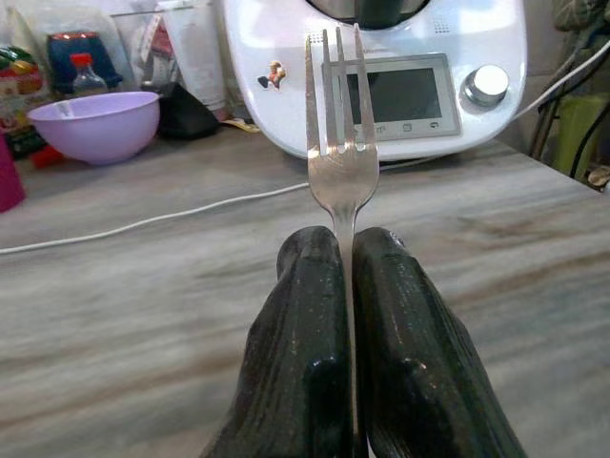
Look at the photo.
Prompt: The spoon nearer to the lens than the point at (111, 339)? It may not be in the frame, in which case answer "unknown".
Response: unknown

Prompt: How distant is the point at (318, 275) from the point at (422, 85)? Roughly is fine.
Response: Around 34 cm

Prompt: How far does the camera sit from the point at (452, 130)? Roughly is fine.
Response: Around 35 cm

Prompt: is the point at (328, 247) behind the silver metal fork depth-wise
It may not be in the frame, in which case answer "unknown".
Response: No

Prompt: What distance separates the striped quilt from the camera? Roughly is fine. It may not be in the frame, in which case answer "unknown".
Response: unknown

